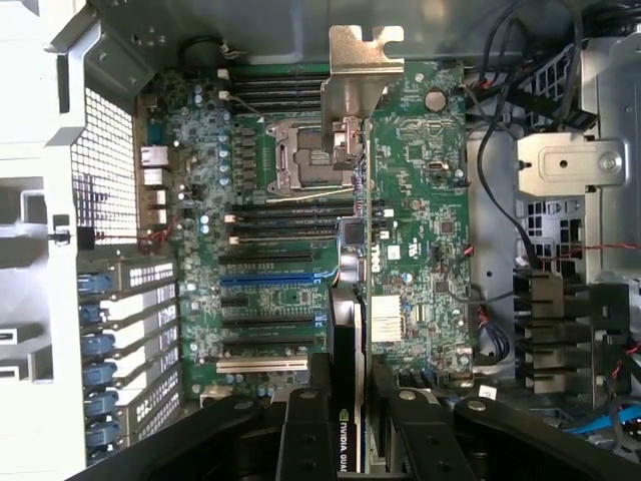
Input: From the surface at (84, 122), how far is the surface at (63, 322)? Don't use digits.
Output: twelve centimetres
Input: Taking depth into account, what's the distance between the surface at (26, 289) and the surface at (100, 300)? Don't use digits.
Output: nineteen centimetres
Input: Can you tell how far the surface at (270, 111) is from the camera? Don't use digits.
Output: thirty-eight centimetres
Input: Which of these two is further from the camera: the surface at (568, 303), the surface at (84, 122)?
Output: the surface at (568, 303)
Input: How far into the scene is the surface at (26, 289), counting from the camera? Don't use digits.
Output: forty centimetres
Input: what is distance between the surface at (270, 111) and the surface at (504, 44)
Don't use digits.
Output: twenty-two centimetres
